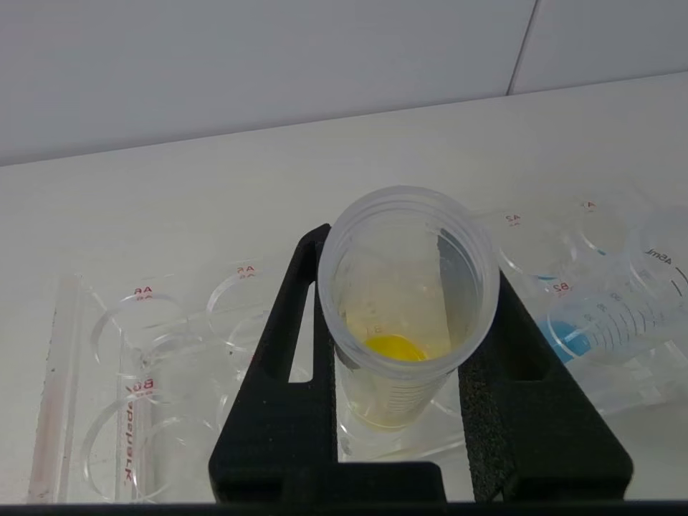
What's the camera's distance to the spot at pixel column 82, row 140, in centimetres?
31.9 cm.
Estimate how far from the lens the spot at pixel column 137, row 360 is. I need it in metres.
0.232 m.
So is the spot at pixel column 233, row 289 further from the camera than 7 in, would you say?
Yes.
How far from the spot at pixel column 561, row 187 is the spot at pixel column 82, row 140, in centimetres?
33.3 cm.
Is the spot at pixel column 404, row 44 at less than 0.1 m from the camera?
No.
